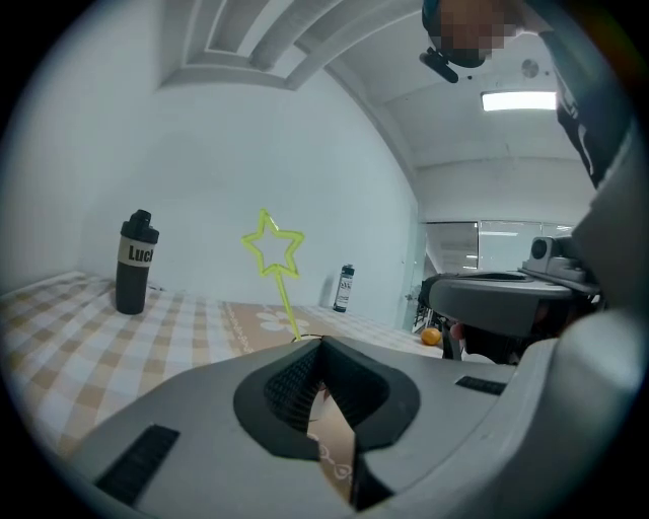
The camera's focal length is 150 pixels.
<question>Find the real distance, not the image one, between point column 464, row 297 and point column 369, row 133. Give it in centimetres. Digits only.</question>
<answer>156.5</answer>
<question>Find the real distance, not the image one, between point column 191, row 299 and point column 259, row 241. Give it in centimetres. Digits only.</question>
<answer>32.0</answer>
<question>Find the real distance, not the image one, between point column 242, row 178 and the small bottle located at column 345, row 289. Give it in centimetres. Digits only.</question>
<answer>70.4</answer>
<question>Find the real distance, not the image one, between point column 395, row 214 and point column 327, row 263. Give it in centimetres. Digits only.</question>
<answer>111.1</answer>
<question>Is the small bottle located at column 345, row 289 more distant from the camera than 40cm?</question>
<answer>yes</answer>
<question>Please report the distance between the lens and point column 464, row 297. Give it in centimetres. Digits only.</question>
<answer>7.6</answer>
